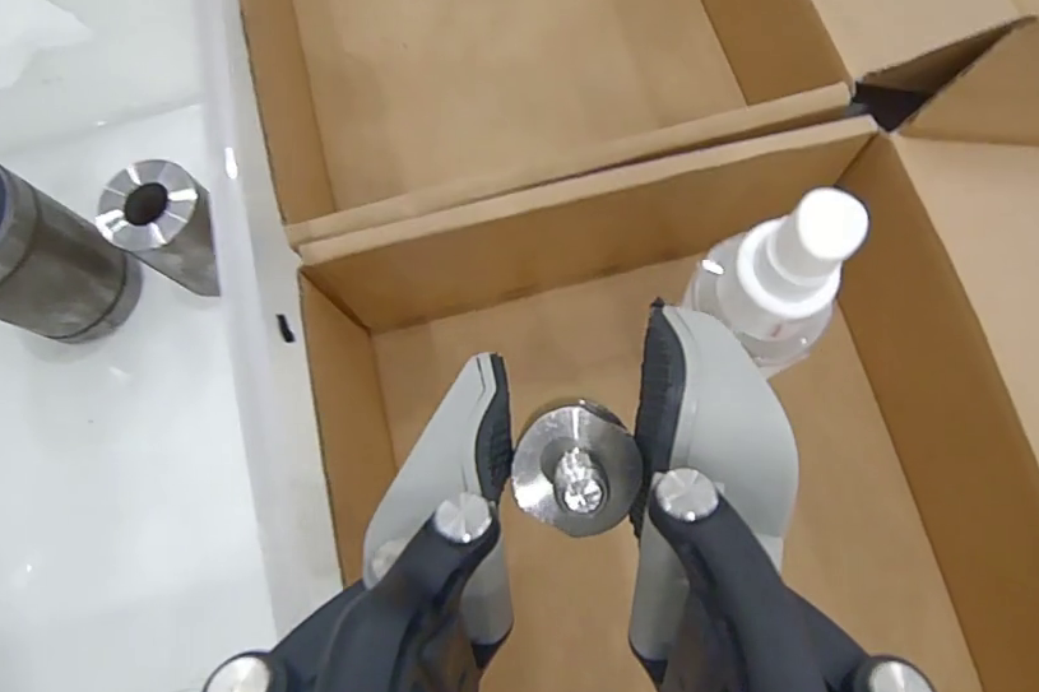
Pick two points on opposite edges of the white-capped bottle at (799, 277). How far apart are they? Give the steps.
True size ≈ 2.8 cm
Opposite edges: (744, 232), (834, 305)
Apparent size = sqrt((834 - 744)^2 + (305 - 232)^2) = 116 px
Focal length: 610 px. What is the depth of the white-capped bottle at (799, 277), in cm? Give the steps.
Depth = focal length * true size / apparent size = 610 * 2.8 / 116 = 14.7 cm
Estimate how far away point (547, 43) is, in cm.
30.1
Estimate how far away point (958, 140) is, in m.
0.231
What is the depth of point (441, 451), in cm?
10.3
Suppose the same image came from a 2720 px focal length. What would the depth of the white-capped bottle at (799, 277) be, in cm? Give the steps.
Depth = focal length * true size / apparent size = 2720 * 2.8 / 116 = 65.7 cm
